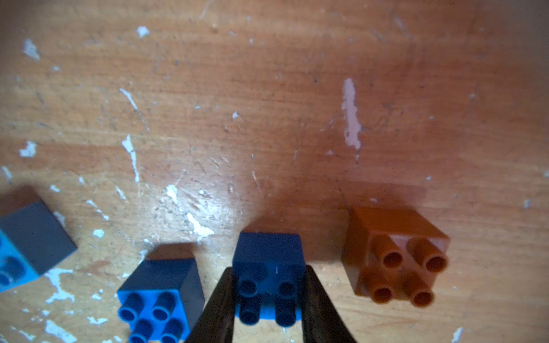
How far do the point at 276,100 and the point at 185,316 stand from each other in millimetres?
107

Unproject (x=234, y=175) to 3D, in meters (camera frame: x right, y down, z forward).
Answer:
(-0.017, 0.004, 0.093)

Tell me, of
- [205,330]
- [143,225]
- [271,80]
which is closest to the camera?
[205,330]

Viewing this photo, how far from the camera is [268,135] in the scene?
0.285 feet

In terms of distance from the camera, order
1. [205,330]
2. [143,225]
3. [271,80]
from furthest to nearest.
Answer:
[143,225]
[271,80]
[205,330]

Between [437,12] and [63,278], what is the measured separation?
22.6 centimetres

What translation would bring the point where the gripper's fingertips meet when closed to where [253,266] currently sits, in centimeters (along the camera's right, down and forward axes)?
(-0.7, -1.1, -1.3)

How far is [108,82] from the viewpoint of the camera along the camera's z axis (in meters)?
0.084

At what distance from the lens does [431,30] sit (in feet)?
0.238

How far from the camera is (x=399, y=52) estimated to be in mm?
75

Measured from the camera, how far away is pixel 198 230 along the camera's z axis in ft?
0.338

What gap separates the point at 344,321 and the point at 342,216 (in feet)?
0.222

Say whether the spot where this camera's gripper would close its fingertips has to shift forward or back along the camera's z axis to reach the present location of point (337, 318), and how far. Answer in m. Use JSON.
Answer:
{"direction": "back", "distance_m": 0.030}

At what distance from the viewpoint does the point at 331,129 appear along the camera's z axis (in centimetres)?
8.5

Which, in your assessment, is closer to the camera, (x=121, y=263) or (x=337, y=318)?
(x=337, y=318)

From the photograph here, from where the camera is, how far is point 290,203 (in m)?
0.096

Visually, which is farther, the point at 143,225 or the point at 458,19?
the point at 143,225

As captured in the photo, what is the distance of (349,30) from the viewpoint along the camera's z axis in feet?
0.242

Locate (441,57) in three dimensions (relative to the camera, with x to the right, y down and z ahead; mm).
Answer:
(67, -40, 75)

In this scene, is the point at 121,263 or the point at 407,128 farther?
the point at 121,263

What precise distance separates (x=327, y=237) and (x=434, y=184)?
0.181 feet

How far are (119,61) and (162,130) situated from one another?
0.101 ft

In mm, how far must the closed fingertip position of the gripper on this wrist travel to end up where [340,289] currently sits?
45

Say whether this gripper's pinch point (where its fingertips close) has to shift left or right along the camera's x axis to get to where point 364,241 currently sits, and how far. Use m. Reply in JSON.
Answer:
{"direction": "right", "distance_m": 0.040}

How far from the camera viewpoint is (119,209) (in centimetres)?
10.2

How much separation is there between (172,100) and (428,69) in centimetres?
10.7

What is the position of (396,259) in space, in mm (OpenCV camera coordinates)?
(52, 35, 78)
